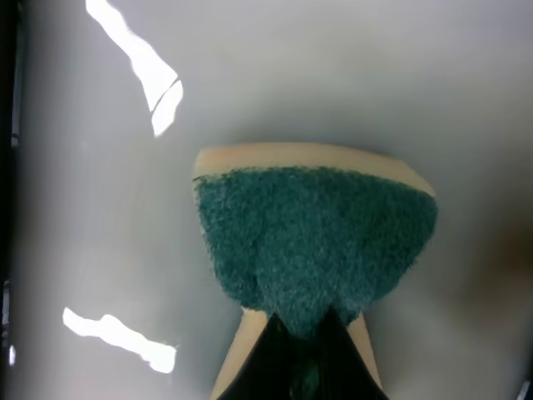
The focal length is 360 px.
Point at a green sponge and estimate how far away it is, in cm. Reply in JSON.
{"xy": [320, 229], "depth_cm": 8.4}
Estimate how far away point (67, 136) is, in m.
0.10
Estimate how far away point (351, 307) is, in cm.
8.8
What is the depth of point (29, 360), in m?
0.12
